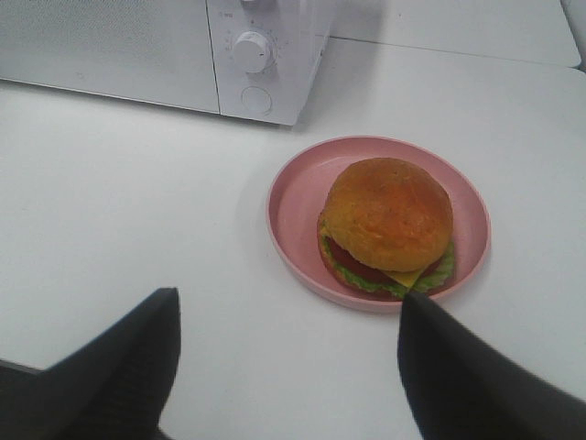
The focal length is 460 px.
**Suppose the burger seen at (x=385, y=222) got nudged directly toward the dial seen at (x=253, y=50). Would it move to the right or left in the image?
(A) left
(B) right**
(A) left

**Lit by the same flash from equal distance, which of the burger seen at (x=385, y=222) or the dial seen at (x=253, y=50) would block less of the light?
(A) the dial
(B) the burger**
(A) the dial

**With view-space z negative in front of the camera, would the round button seen at (x=257, y=100) or the burger seen at (x=385, y=222) have a z of greater magnitude? Select the round button seen at (x=257, y=100) or the burger seen at (x=385, y=222).
(A) the burger
(B) the round button**
(B) the round button

**To slide the dial seen at (x=253, y=50) away from the burger seen at (x=385, y=222), which way do I push it, right or left, from the camera's view?
(A) right
(B) left**
(B) left

**If the photo is revealed on screen with a downward wipe, which of the burger seen at (x=385, y=222) or the dial seen at (x=253, y=50) shows up first?
(A) the burger
(B) the dial**
(B) the dial

**After applying np.flipud to the image, which would appear lower, the dial seen at (x=253, y=50) or the burger seen at (x=385, y=222)?
(A) the burger
(B) the dial**
(B) the dial

